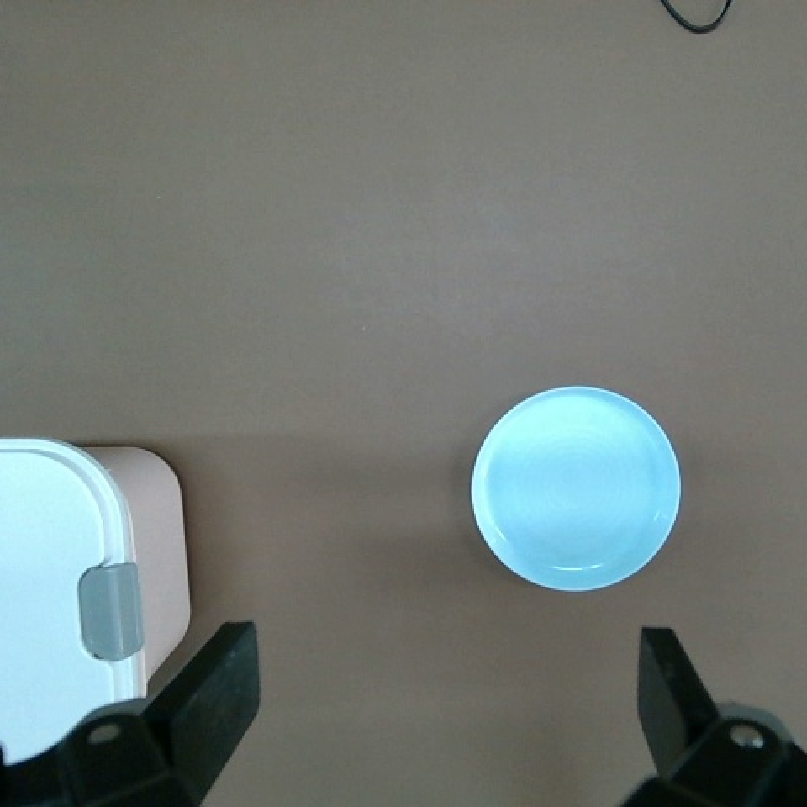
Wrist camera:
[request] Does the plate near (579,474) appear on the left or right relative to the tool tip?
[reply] Right, no doubt.
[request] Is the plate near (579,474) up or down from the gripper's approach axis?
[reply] Go down.
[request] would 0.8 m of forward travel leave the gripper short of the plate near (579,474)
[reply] nope
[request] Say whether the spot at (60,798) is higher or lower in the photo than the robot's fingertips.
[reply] In the photo, the spot at (60,798) appears lower than the robot's fingertips.
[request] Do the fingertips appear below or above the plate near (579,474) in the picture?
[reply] The fingertips appear below the plate near (579,474) in the picture.
